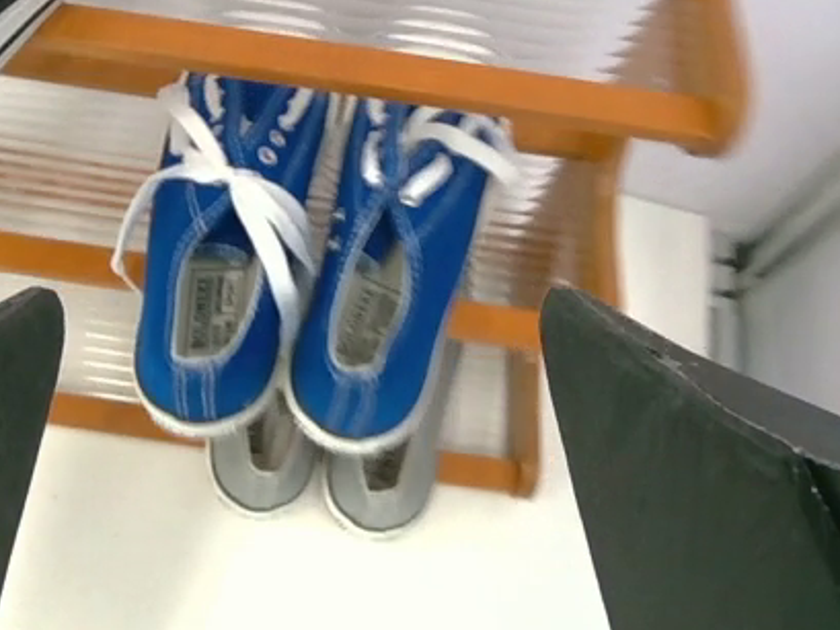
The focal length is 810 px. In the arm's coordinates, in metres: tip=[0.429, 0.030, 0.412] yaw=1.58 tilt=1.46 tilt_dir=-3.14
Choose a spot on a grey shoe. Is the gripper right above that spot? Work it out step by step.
Grey shoe: at (376, 493)
Spot straight below the gripper: (248, 599)
Error right in the image ≈ 0.063 m
Error up in the image ≈ 0.038 m
Image right, in the arm's axes = (cos(yaw), sin(yaw)) = (cos(1.58), sin(1.58)) = (-0.009, 1.000)
Image up, in the arm's axes = (-sin(yaw), cos(yaw)) = (-1.000, -0.009)
Move = error right * image right + error up * image up = 0.063 * (-0.009, 1.000) + 0.038 * (-1.000, -0.009) = (-0.039, 0.063) m
Goal = tip + move = (0.429, 0.030) + (-0.039, 0.063) = (0.390, 0.093) m
Length of the move = sqrt((-0.039)^2 + 0.063^2) = 0.074 m
Lined up (within 0.02 m)? 0.074 >= 0.02, so no
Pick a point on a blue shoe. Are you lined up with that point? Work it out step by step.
Blue shoe: at (226, 191)
Spot straight below the gripper: (248, 599)
Error right in the image ≈ -0.022 m
Error up in the image ≈ 0.138 m
Image right, in the arm's axes = (cos(yaw), sin(yaw)) = (cos(1.58), sin(1.58)) = (-0.009, 1.000)
Image up, in the arm's axes = (-sin(yaw), cos(yaw)) = (-1.000, -0.009)
Move = error right * image right + error up * image up = -0.022 * (-0.009, 1.000) + 0.138 * (-1.000, -0.009) = (-0.138, -0.023) m
Goal = tip + move = (0.429, 0.030) + (-0.138, -0.023) = (0.291, 0.007) m
Length of the move = sqrt((-0.138)^2 + (-0.023)^2) = 0.140 m
Lined up (within 0.02 m)? 0.140 >= 0.02, so no
